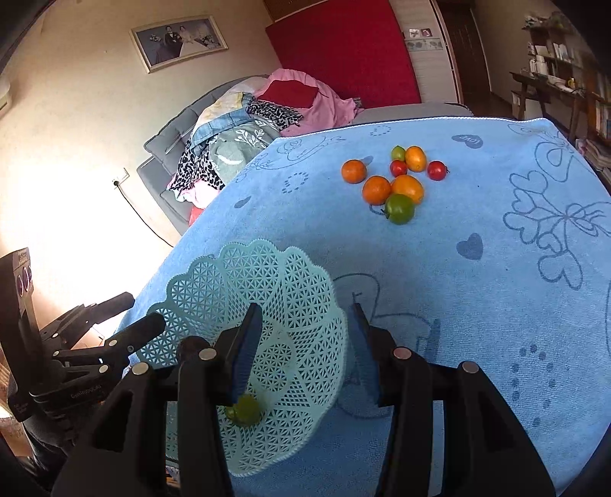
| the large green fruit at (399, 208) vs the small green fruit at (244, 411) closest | small green fruit |
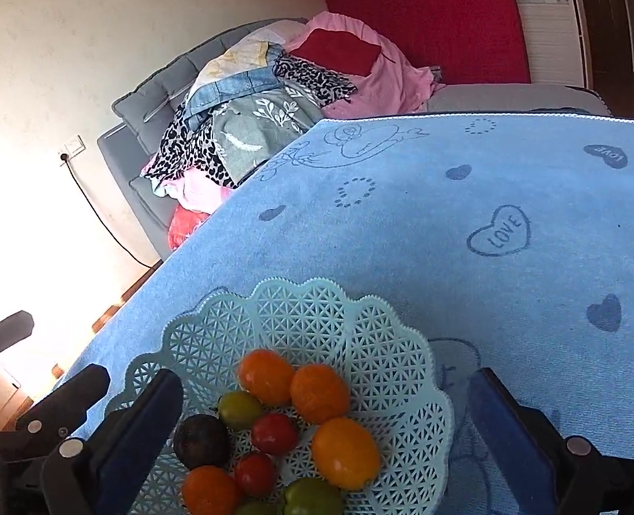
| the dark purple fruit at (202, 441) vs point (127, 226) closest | dark purple fruit at (202, 441) |
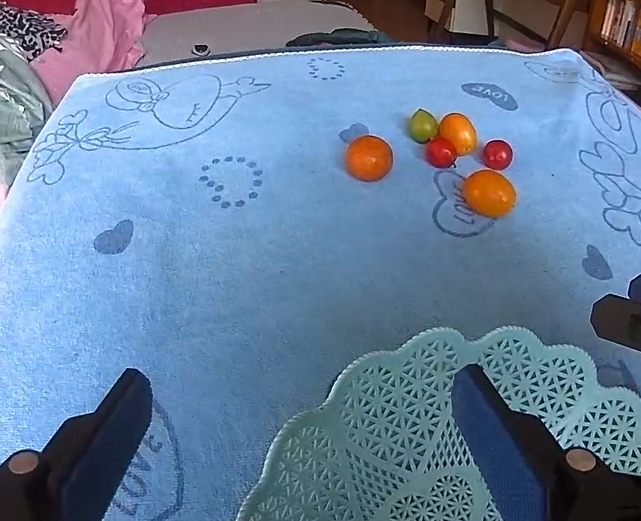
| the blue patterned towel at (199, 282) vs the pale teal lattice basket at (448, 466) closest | pale teal lattice basket |
